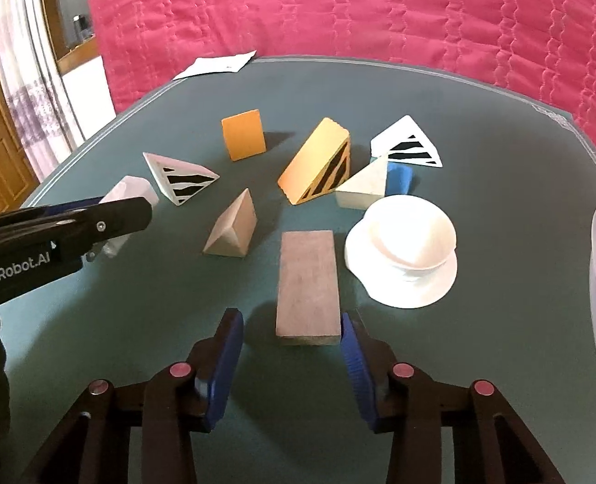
[request] Is the spot at pixel (469, 197) nearer to the point the photo was taken from than the spot at pixel (431, 372)? Reply YES or NO.
[reply] NO.
[request] Verify: the spot at pixel (58, 177) has smaller depth from the camera than the spot at pixel (331, 195). Reply YES or NO.
[reply] NO.
[request] what is distance between the spot at pixel (431, 372) and the spot at pixel (483, 214)
Give it in mm. No need to be exact. Tell me briefly.
[reply] Estimated: 119 millimeters.
[request] How far into the scene is the spot at pixel (330, 122), counting from the camera? Give it in mm. No need to be exact. Tell me briefly.
[reply] Roughly 176 millimeters.
